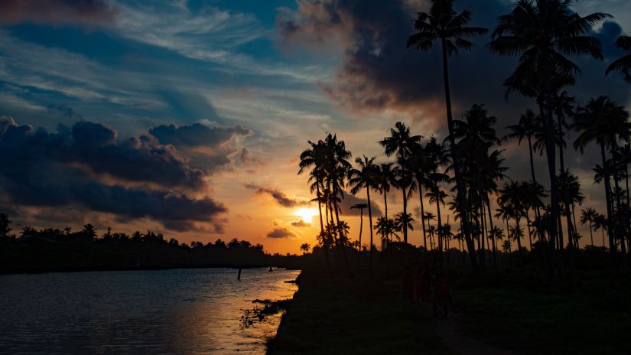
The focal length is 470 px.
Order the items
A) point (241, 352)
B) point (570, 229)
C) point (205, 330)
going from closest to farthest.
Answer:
point (241, 352)
point (205, 330)
point (570, 229)

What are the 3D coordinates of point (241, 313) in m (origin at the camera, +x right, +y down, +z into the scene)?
(-6.91, 12.64, 43.41)

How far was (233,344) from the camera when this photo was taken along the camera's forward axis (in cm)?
2639

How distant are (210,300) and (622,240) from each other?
2376 inches

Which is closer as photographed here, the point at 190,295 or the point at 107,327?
the point at 107,327

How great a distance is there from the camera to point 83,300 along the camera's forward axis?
6075 cm

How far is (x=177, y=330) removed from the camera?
34.2 metres

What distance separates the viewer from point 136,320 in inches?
1604

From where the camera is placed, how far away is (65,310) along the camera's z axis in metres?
49.2

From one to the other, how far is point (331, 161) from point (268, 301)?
2530cm

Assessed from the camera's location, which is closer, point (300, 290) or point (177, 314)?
point (177, 314)

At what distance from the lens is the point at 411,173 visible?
69.1m

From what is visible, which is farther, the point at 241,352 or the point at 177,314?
the point at 177,314

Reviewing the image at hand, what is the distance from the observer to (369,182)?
71688 mm

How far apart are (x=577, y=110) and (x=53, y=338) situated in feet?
194

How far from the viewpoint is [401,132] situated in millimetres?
65688

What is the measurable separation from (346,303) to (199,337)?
38.3 feet

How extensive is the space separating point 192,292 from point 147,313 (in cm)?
3008

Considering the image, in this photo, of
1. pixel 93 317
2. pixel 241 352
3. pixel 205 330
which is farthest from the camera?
pixel 93 317

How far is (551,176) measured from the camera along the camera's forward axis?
37781 mm

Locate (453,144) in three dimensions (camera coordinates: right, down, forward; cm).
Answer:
(1188, -287, 4025)

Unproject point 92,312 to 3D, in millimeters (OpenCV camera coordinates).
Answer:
(-22618, 13671, 47219)

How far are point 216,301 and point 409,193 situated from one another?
31.5 metres
